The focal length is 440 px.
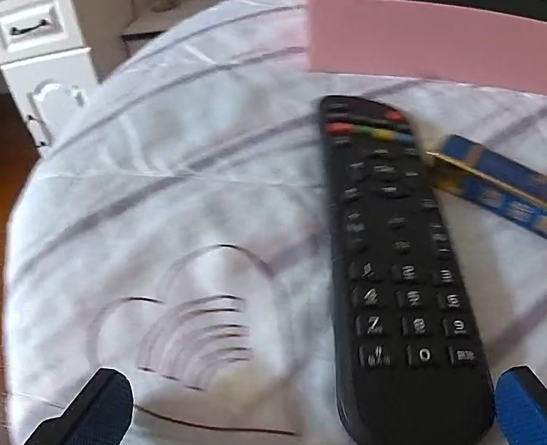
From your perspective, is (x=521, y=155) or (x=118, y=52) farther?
(x=118, y=52)

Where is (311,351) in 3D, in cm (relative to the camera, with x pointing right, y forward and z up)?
(1.0, 12.0, -3.6)

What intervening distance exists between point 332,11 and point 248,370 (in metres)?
0.176

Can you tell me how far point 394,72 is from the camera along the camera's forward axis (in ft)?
0.732

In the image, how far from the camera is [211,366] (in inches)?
4.65

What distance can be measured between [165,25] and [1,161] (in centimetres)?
87.9

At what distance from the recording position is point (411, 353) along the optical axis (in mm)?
105

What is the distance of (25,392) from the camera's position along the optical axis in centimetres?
11.9

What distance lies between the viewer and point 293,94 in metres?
0.209

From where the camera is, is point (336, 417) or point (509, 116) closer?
point (336, 417)

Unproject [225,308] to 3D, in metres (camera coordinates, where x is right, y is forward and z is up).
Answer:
(-0.015, 0.130, -0.026)

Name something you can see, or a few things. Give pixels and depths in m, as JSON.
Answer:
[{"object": "remote", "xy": [395, 269], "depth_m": 0.123}, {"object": "white desk", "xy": [36, 13], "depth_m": 0.788}]

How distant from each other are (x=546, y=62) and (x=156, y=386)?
9.55 inches

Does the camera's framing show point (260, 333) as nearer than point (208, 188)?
Yes

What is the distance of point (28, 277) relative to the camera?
14.7 centimetres

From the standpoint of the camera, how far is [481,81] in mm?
215

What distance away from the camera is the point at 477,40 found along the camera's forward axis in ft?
0.654

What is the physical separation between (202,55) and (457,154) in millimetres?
161
